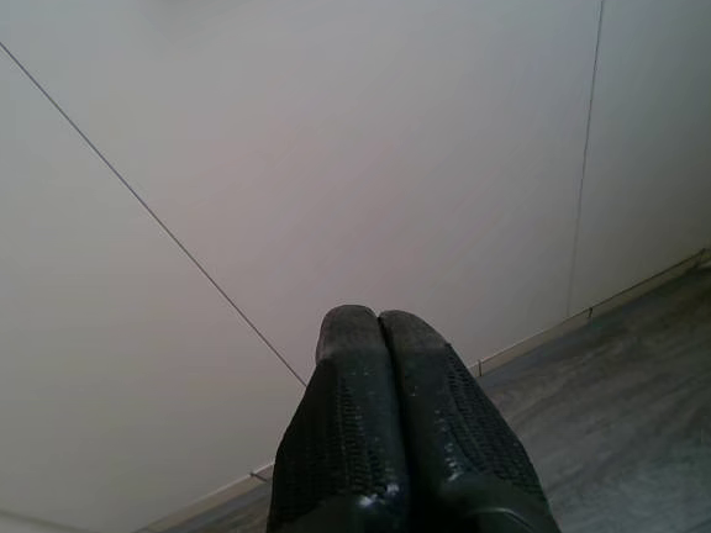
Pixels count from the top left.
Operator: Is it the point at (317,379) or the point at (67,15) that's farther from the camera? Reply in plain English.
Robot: Looking at the point at (317,379) and the point at (67,15), the one further back is the point at (67,15).
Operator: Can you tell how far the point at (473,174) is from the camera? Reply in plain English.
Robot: The distance between the lens and the point at (473,174) is 47.9 cm.
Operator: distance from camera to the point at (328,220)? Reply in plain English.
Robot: The distance between the lens and the point at (328,220) is 45.3 cm.
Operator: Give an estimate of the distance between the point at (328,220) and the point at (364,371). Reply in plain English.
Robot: The Euclidean distance from the point at (328,220) to the point at (364,371) measures 38.9 cm.
